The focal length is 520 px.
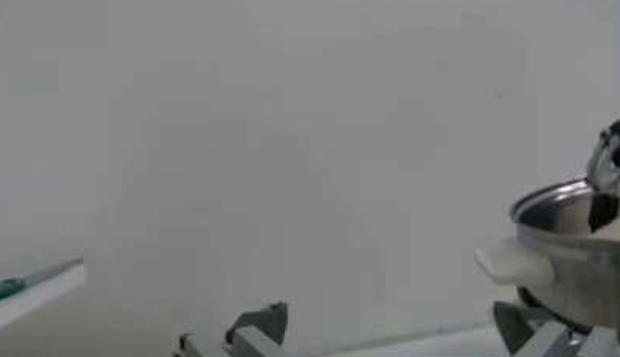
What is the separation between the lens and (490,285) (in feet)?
2.387

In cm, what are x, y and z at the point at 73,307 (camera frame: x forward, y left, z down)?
(73.6, 32.0, 17.6)

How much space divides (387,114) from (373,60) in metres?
0.073

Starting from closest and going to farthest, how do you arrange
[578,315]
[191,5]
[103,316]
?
1. [578,315]
2. [191,5]
3. [103,316]

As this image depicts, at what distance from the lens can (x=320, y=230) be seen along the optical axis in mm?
718

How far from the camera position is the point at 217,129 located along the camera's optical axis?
0.699 metres

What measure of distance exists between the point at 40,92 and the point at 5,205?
15.7 cm

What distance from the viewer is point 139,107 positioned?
696 millimetres

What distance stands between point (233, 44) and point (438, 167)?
0.316m

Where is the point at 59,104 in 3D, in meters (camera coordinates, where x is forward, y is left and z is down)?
(0.697, 0.318, -0.094)

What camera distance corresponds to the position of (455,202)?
710mm

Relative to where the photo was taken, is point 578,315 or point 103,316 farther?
point 103,316

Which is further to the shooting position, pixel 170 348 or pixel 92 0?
pixel 170 348

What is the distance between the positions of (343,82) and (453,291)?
33.6cm

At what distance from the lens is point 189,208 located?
0.715 metres

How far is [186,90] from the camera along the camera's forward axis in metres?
0.692

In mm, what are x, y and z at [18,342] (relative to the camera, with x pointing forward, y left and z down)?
(743, 397, 224)

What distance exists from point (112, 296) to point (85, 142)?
21.1cm

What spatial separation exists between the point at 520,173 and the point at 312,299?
34.3 cm

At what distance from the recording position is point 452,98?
2.259 ft

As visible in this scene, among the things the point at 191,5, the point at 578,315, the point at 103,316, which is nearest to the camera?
the point at 578,315

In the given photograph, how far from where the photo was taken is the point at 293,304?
73.5 cm

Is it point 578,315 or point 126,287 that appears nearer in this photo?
point 578,315
